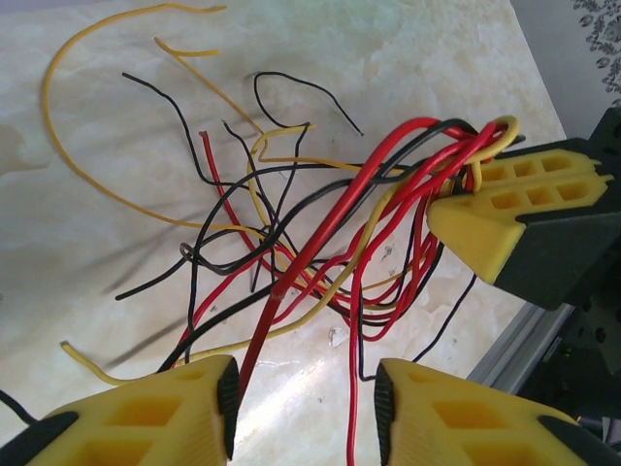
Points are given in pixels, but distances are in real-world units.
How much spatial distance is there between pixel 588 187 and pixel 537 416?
4.54 inches

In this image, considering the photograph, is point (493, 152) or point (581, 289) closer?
point (493, 152)

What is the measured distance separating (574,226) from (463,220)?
0.126ft

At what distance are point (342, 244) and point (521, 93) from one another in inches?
13.85

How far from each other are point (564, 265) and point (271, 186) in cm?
16.6

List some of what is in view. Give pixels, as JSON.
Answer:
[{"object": "cables", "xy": [320, 242]}]

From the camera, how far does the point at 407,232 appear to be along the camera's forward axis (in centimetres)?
31.0

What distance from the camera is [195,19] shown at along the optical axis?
0.242 m

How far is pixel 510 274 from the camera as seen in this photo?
0.156 meters

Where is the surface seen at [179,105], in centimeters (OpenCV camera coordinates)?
(-7.4, -7.8, 22.6)

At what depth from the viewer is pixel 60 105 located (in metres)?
0.193

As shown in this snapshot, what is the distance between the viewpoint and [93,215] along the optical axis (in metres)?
0.192

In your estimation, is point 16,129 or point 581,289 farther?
point 16,129

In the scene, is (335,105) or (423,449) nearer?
(423,449)

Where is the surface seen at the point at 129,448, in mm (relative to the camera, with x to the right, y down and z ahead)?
(-28, 34, 61)

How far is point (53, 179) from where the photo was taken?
0.608ft

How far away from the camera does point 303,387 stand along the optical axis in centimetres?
23.6

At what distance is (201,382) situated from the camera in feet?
0.251
